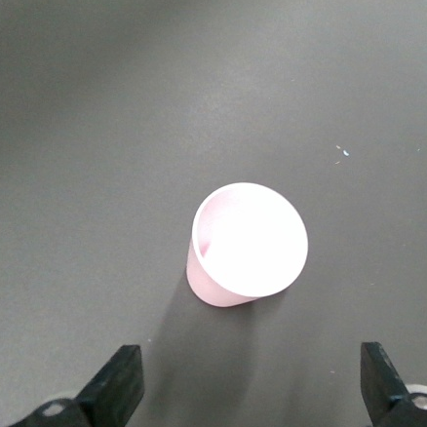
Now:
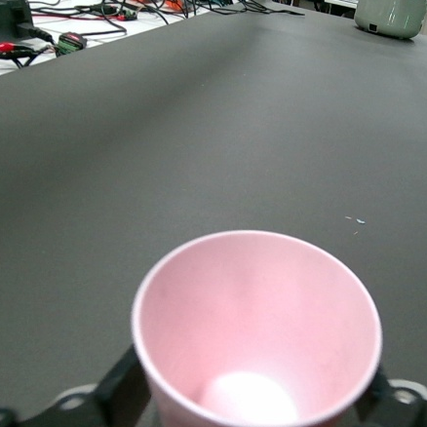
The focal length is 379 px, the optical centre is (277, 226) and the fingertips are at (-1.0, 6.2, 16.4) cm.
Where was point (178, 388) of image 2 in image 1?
[196, 245]
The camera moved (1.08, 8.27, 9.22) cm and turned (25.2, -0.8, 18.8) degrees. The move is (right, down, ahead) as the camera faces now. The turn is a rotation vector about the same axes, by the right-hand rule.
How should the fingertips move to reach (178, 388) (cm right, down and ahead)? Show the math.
In image 1: (196, 245)
Lens distortion: small
Without the rotation = (196, 245) rotated by (-25.2, 0.8, -18.8) degrees = (232, 454)
Parallax in y = 454 - 388 = 66 px
Pixels from centre = 454 - 226 = 228 px
Depth = (focal length * move down - pixels from centre * move ahead) / parallax = (379 * 8.27 - 228 * 9.22) / 66 = (3134.33 - 2102.16) / 66 = 1032.17 / 66 = 15.6 cm
Right of the camera = (x - centre x) * depth / focal length = (178 - 277) * 15.6 / 379 = -4.1 cm
Down from the camera = (y - centre y) * depth / focal length = (388 - 226) * 15.6 / 379 = 6.7 cm
Offset = (right, down, depth) - fingertips = (-4.1, 6.7, 15.6) - (-1.0, 6.2, 16.4) = (-3.1, 0.5, -0.8) cm
Would closing now pinch that exact spot? maybe
